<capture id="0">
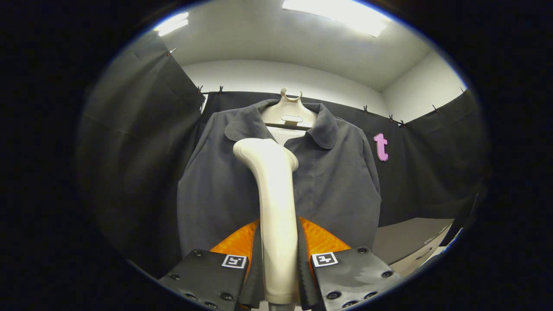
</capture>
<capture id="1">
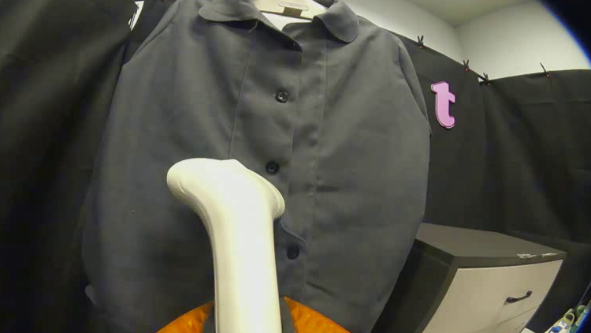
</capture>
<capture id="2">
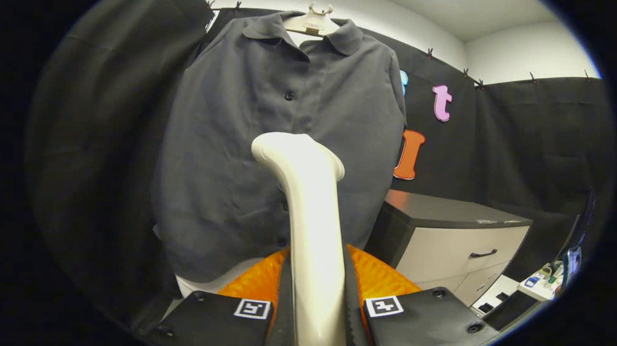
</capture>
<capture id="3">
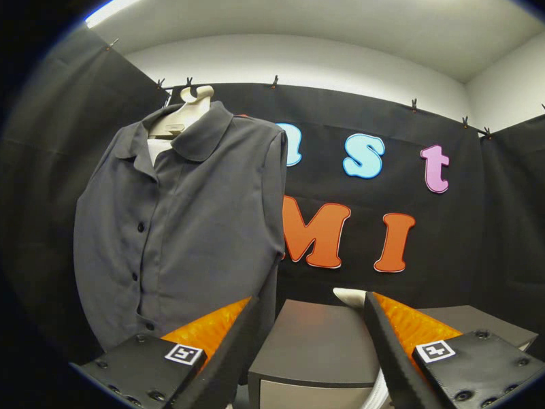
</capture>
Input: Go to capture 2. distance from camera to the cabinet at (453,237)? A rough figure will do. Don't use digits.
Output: Thirty-one centimetres
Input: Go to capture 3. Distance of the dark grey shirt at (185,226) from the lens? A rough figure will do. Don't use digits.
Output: Thirty-two centimetres
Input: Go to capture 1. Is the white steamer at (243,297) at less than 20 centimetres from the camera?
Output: Yep
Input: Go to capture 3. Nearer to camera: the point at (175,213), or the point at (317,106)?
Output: The point at (175,213)
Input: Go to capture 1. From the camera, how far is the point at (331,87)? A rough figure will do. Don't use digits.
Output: Thirty-three centimetres
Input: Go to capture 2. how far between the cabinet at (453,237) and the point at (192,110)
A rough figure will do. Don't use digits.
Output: Fifty-five centimetres
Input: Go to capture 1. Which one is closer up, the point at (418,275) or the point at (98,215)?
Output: The point at (98,215)
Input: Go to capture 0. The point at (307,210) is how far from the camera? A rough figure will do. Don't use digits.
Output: Twenty-four centimetres
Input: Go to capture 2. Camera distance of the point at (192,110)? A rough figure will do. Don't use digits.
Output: Twenty-nine centimetres
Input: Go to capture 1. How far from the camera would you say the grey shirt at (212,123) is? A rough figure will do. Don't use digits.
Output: Twenty-eight centimetres
